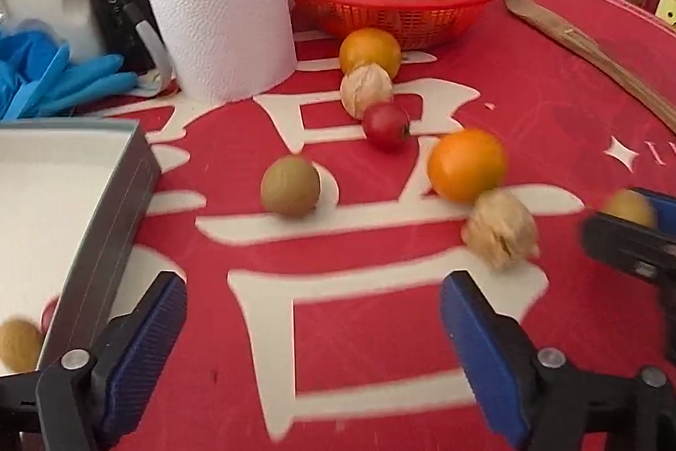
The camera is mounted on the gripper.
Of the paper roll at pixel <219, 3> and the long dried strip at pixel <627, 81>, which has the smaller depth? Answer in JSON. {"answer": "paper roll"}
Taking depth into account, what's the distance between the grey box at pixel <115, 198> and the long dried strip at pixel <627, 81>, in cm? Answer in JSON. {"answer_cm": 32.6}
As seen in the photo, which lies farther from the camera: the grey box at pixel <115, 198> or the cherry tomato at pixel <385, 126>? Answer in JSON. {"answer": "cherry tomato"}
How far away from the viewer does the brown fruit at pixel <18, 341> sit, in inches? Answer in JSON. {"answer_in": 4.6}
